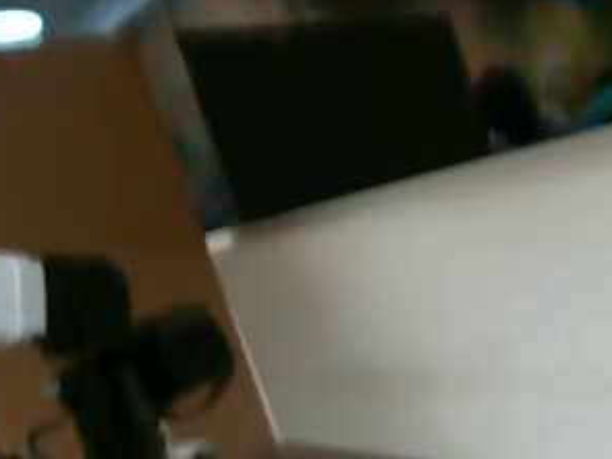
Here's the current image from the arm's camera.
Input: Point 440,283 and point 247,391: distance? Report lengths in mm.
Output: Close to 516 mm.
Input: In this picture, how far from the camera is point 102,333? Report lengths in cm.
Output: It's 48.1 cm away.
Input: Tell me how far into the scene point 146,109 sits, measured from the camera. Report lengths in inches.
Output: I'd say 47.7 in.
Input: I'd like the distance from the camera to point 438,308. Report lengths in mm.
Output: 849 mm, roughly.
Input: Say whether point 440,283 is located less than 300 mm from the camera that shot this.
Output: No.
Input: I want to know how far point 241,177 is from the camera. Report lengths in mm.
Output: It's 1205 mm away.
